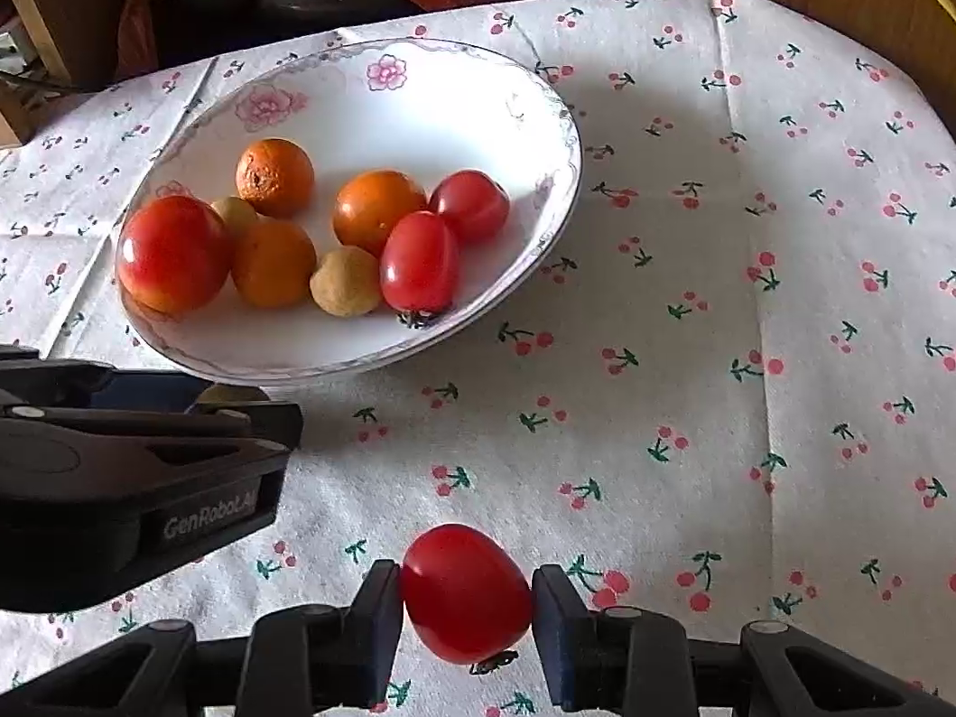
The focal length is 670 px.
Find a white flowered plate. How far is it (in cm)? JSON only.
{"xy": [422, 95], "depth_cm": 27.7}
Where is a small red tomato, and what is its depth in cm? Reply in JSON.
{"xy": [466, 594], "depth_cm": 13.3}
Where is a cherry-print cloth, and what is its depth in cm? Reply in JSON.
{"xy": [774, 266], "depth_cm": 22.8}
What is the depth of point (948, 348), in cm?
20.0
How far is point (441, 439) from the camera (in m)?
0.218
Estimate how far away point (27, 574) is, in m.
0.082
